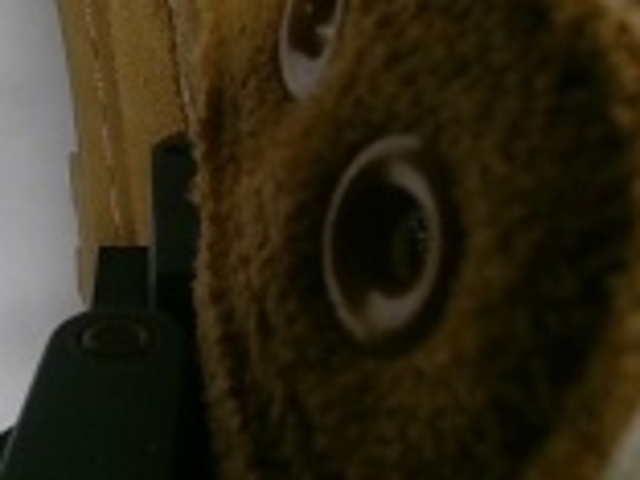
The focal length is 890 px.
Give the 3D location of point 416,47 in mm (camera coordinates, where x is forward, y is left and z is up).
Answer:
(67, -7, 14)

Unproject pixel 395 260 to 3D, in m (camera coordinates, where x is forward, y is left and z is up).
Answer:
(0.067, -0.005, -0.001)

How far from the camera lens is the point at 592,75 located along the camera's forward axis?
0.058 meters

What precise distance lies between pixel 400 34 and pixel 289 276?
2.1 cm

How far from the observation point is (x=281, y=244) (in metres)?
0.076

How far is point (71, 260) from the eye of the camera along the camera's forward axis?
195mm

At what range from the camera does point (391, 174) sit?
0.222ft

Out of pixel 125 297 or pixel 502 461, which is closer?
pixel 502 461

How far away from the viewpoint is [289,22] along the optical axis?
79 mm

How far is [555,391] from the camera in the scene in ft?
0.187

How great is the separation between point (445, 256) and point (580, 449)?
0.59 inches

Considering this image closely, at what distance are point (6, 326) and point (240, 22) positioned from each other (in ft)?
0.426

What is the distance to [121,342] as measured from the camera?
0.269ft

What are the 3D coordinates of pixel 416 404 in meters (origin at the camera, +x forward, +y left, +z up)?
(0.064, -0.006, -0.011)

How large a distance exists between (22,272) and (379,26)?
0.143 m

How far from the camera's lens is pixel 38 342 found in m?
0.197

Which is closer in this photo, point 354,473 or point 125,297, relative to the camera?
point 354,473

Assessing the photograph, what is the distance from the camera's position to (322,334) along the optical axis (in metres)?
0.071

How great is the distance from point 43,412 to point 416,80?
4.0 centimetres

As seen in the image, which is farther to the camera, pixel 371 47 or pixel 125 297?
pixel 125 297
